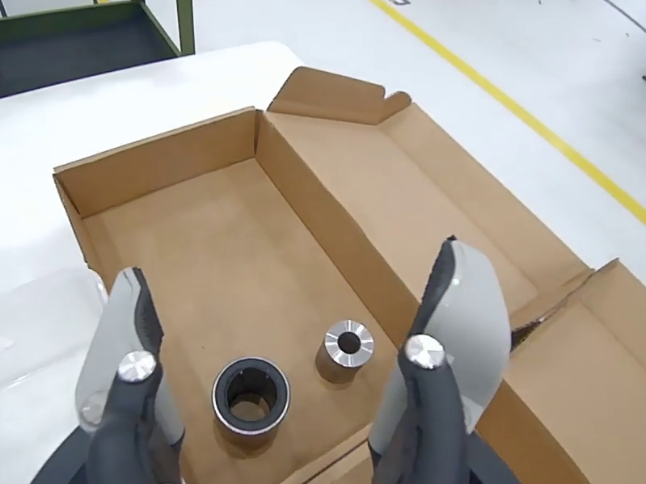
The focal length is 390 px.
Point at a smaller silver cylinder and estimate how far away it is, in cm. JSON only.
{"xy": [347, 348], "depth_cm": 31.4}
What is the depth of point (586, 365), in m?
0.328
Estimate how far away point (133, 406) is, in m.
0.081
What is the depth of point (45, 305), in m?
0.270
